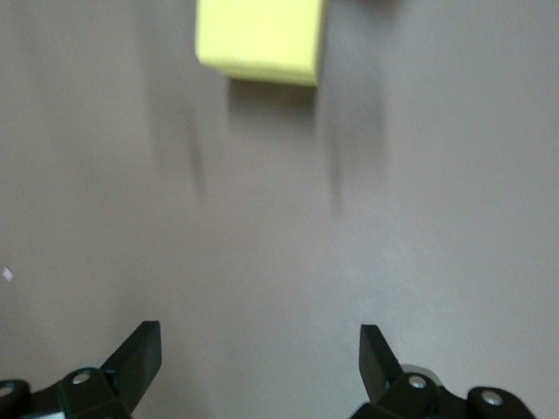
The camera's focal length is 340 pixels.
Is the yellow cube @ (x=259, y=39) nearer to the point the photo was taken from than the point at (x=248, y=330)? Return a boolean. True
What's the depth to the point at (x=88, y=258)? Roughly 277 millimeters
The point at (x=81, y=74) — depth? Roughly 240 millimeters
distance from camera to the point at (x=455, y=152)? Roughly 218 millimeters
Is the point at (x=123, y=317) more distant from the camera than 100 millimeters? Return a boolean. True
